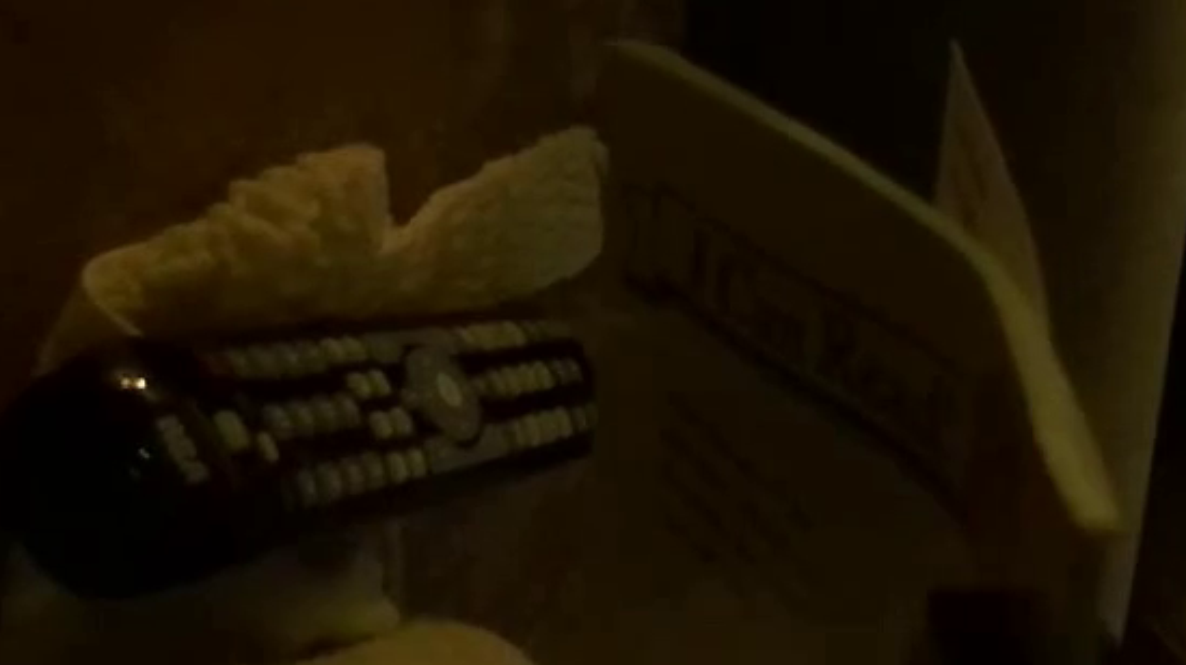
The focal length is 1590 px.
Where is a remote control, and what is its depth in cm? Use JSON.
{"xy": [189, 452], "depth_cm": 29.8}
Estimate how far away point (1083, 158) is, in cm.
56.4
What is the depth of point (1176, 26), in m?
0.57
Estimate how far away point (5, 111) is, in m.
0.30
